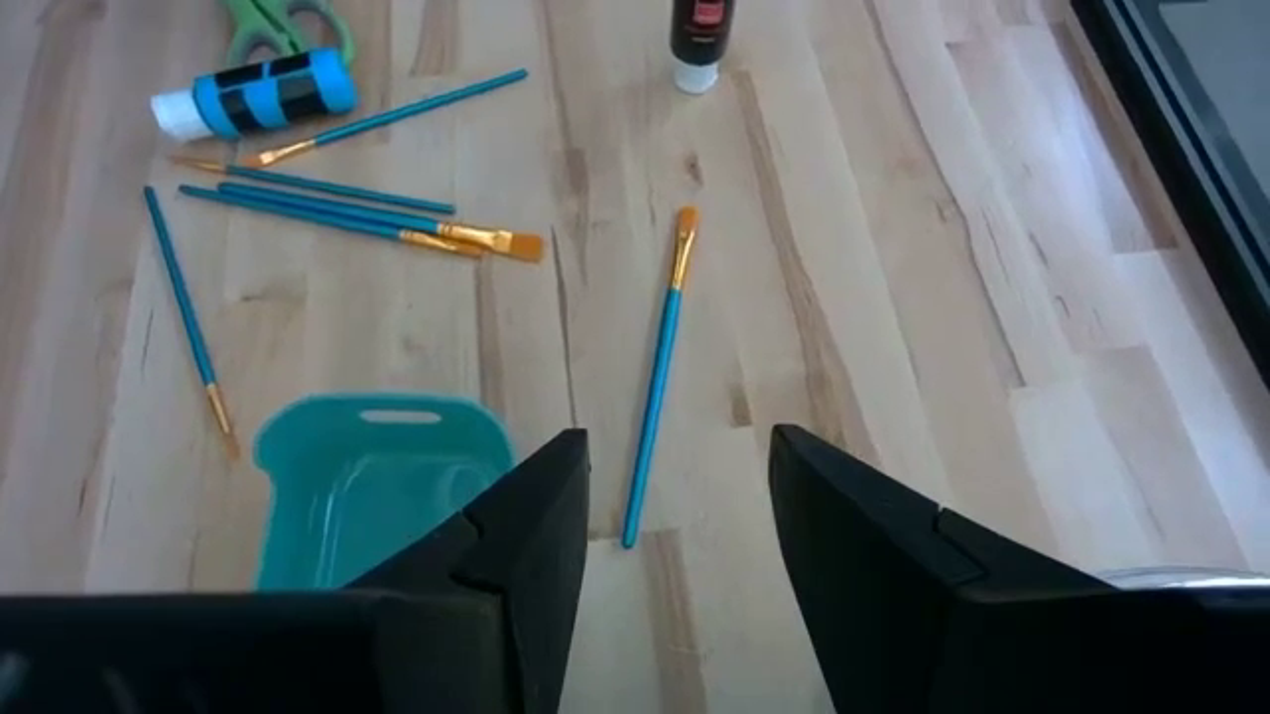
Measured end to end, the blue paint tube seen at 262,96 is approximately 105 millimeters.
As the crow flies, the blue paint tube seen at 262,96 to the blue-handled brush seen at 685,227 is 241 millimeters.
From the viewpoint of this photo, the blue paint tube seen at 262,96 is 350 millimeters away.
